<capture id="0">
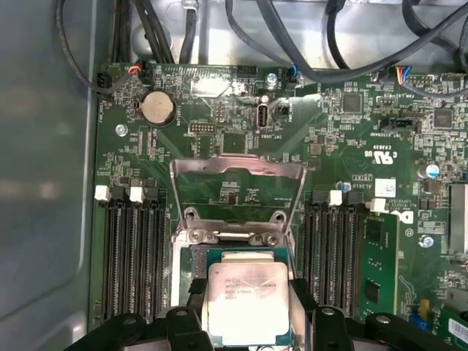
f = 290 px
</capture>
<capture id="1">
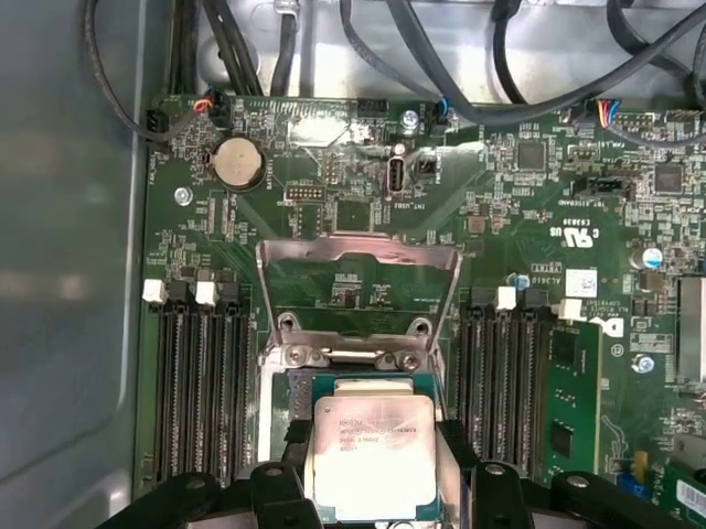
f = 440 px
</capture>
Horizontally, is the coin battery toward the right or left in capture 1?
Left.
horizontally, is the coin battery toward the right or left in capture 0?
Left.
